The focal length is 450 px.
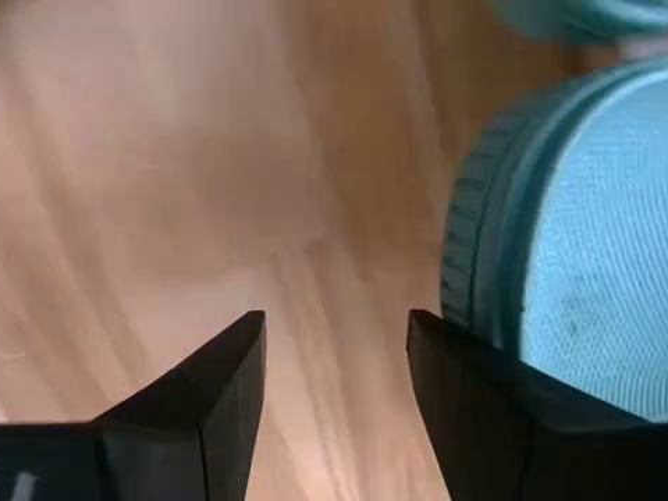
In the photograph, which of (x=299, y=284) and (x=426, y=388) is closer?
(x=426, y=388)

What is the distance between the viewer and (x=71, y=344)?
0.499 ft

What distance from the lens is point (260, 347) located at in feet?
0.30

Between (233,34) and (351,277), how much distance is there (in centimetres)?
9.2

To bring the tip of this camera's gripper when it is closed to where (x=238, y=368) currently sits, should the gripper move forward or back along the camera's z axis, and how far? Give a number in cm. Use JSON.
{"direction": "back", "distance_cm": 3.6}

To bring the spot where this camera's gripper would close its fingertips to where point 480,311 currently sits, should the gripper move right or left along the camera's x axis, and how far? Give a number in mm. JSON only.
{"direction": "right", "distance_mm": 27}

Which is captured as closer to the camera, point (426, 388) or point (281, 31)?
point (426, 388)

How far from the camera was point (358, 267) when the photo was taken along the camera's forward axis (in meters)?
0.17

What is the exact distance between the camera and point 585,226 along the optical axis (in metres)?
0.11

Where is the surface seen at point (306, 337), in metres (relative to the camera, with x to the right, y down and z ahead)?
(-0.011, 0.033, 0.173)

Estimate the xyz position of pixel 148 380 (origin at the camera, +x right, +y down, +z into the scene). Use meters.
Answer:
(-0.069, 0.048, 0.162)

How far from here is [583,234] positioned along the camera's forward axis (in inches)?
4.42

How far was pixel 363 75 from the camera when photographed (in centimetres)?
15.3

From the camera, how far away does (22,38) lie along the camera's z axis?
0.13 metres

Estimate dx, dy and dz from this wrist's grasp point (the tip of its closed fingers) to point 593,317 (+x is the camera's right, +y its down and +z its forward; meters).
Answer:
(0.063, -0.002, 0.009)

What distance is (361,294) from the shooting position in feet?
0.57

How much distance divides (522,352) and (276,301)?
0.10 meters

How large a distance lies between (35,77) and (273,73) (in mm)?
72

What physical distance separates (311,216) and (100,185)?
0.07 meters

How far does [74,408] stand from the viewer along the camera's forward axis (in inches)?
6.23

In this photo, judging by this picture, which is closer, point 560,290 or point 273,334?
point 560,290

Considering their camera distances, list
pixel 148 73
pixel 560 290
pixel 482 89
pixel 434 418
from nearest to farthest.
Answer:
pixel 434 418 < pixel 560 290 < pixel 148 73 < pixel 482 89

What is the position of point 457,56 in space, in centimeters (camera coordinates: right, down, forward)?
(4.2, -6.7, 15.9)

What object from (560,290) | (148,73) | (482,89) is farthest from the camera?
(482,89)

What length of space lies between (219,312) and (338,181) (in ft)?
0.21

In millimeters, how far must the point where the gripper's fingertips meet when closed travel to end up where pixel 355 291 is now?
63

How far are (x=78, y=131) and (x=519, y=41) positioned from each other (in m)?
0.15
